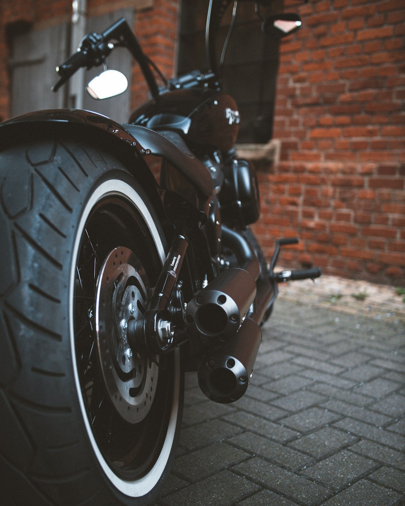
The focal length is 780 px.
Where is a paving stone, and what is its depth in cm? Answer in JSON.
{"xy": [271, 451], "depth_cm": 177.9}
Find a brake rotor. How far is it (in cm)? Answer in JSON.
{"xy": [113, 338], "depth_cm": 140.9}
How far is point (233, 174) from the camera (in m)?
2.265
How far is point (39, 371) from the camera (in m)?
1.211
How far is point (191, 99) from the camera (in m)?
1.967
